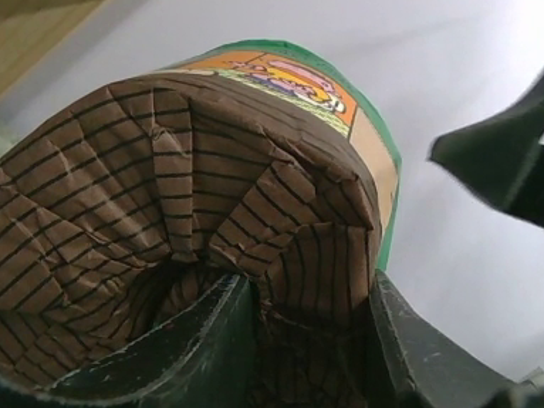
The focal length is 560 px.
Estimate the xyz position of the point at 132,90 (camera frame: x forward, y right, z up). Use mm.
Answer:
(124, -30, 24)

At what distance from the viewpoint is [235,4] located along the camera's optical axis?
60.7 centimetres

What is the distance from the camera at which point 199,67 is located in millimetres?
147

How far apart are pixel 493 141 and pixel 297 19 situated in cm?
35.4

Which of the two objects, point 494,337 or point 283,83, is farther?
point 494,337

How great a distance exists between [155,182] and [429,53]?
1.789ft

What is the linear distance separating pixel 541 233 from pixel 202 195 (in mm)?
661

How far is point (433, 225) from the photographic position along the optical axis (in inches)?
26.93

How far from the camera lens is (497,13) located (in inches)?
22.95

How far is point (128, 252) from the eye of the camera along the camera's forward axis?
133mm

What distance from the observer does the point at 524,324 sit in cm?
73.4

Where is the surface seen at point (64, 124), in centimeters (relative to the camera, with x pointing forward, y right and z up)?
(12.8, -4.5, 1.7)

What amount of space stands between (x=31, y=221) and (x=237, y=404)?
0.207 ft

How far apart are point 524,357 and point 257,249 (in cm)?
75.7

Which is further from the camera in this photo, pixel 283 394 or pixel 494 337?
pixel 494 337

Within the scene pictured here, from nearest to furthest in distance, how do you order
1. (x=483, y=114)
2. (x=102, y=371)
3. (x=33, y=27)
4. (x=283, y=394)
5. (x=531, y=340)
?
(x=102, y=371), (x=283, y=394), (x=33, y=27), (x=483, y=114), (x=531, y=340)

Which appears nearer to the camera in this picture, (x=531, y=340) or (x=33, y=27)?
(x=33, y=27)

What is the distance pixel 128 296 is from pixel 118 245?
0.047 ft

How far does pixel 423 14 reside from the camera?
0.591m

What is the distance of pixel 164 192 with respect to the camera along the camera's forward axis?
0.412 feet

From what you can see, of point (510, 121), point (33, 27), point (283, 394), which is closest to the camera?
point (283, 394)

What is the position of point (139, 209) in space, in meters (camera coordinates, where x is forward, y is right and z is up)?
(0.130, -0.030, -0.001)

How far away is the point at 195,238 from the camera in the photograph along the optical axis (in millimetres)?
129
